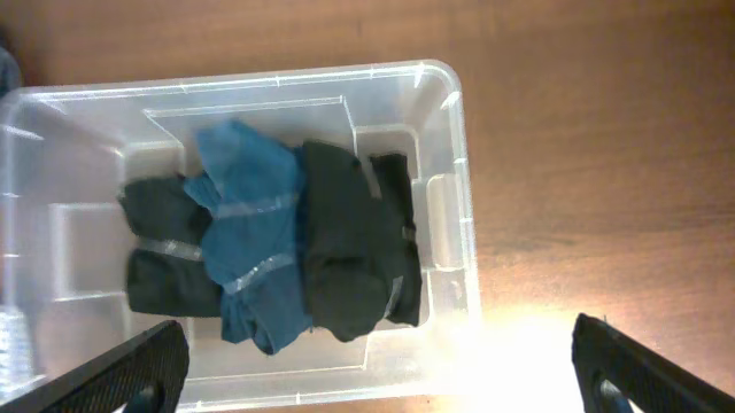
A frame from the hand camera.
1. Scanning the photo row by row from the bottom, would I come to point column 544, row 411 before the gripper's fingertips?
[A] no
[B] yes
B
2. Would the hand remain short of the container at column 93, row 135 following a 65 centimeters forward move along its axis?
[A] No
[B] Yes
A
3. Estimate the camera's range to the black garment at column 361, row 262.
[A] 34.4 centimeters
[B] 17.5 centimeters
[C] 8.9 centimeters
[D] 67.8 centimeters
A
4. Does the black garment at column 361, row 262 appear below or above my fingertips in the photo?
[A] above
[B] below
A
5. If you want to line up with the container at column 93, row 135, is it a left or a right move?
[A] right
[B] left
B
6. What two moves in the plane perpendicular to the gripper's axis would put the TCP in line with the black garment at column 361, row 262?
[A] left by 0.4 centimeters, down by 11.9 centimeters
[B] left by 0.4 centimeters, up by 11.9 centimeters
A
